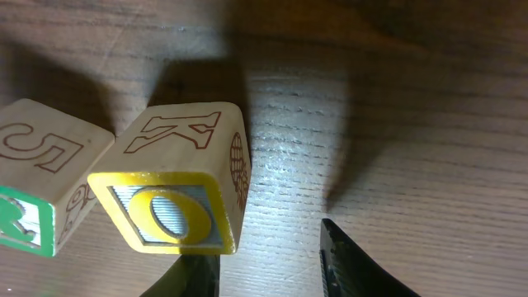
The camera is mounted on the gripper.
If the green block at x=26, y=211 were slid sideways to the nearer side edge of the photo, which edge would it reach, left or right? left
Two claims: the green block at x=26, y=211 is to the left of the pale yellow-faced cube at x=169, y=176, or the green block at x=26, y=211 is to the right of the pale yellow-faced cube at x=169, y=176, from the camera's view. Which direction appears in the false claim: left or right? right
